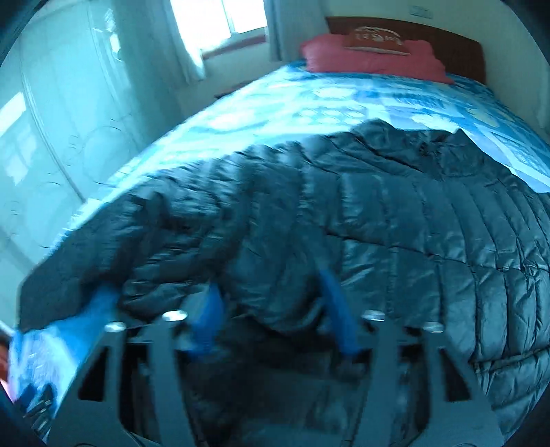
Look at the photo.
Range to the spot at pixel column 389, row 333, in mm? 60 millimeters
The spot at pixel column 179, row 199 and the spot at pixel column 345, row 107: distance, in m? 0.40 meters
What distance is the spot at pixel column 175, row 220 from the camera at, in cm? 17 centimeters
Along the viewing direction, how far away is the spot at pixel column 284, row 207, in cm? 18 centimeters
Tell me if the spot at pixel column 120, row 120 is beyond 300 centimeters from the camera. no
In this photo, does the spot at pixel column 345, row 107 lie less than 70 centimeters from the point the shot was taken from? yes
